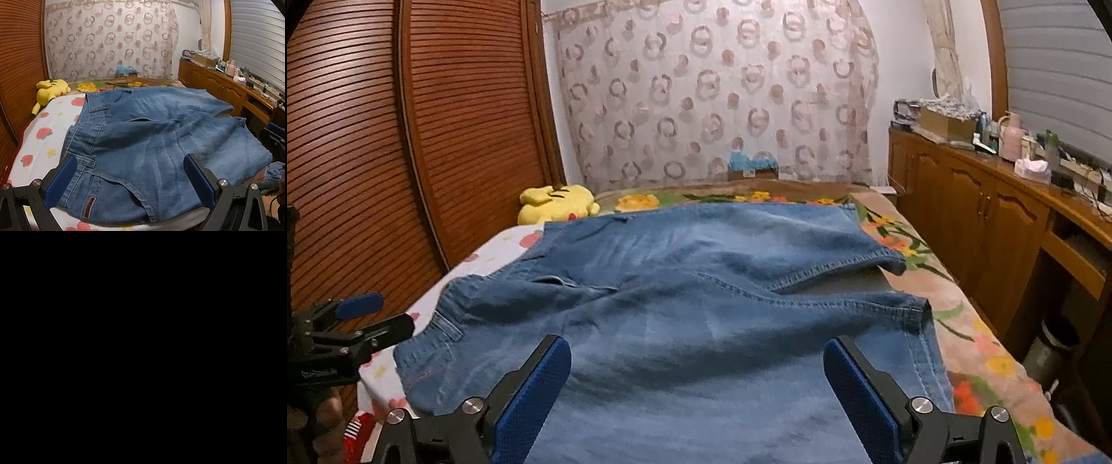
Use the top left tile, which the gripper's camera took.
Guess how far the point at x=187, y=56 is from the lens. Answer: About 1.97 meters.
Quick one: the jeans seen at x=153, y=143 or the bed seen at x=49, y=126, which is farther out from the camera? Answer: The bed.
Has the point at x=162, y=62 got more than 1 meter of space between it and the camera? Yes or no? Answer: Yes.
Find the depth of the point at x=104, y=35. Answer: About 1.64 meters.
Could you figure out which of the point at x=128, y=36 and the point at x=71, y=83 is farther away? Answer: The point at x=128, y=36.
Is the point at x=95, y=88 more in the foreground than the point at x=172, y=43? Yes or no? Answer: Yes.
